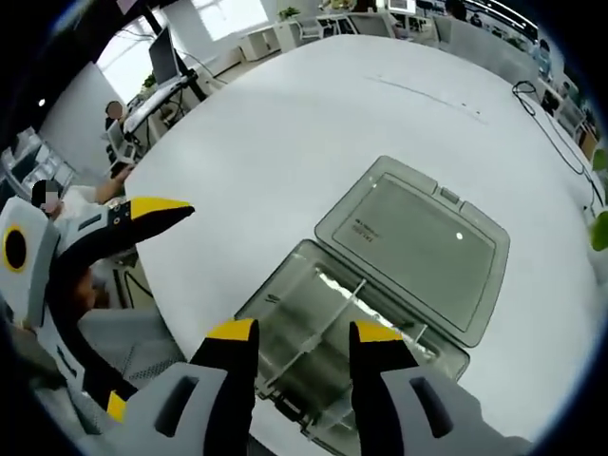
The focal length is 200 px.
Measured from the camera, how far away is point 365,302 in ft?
0.527

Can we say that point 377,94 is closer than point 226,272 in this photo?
No

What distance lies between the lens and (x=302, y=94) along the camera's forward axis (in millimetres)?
341

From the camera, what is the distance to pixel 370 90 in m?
0.302

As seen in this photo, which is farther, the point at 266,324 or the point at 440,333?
the point at 266,324

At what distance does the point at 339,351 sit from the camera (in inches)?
5.81

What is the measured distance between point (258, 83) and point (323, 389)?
0.651 meters

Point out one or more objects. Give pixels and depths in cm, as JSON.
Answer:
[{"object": "open plastic box", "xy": [418, 238], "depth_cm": 14.9}]

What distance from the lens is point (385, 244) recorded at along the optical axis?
6.00 inches

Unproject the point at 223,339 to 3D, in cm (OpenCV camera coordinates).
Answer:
(-3.6, 4.7, 7.4)

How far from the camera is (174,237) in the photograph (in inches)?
9.97

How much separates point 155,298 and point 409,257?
1.034 feet

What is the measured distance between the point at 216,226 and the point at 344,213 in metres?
0.163

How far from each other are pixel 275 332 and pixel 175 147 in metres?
0.476

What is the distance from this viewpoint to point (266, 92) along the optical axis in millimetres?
388

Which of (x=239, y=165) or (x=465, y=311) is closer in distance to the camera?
(x=465, y=311)

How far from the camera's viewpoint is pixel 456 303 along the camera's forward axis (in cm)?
11.6

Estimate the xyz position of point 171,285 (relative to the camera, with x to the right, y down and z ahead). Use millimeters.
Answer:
(-178, 72, 219)
